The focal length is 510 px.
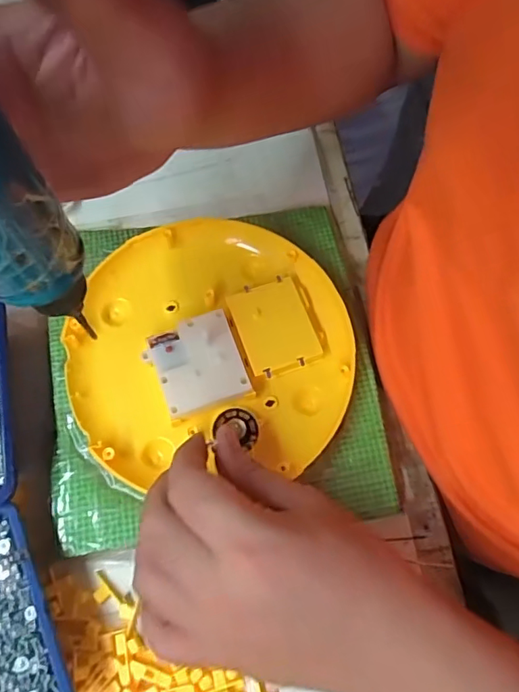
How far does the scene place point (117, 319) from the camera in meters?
0.35

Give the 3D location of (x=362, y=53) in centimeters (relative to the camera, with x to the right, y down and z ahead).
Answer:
(6.0, -17.7, 29.6)

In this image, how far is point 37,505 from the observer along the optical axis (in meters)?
0.34

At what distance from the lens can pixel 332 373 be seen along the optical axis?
13.54 inches

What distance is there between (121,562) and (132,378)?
115mm

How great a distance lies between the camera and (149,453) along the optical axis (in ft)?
1.10

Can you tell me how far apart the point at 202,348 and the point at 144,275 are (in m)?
0.08

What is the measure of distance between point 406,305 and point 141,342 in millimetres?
179

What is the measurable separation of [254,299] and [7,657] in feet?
0.81

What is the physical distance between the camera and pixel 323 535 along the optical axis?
0.23 meters

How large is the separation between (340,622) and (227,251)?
24.0cm

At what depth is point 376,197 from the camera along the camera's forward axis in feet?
3.99

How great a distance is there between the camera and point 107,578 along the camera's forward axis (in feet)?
1.07

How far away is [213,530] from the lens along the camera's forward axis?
0.23 meters

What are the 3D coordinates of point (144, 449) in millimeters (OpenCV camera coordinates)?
(-76, 63, 332)

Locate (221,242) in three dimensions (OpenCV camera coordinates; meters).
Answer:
(-0.030, -0.078, 0.366)

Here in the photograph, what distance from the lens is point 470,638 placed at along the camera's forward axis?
9.29 inches
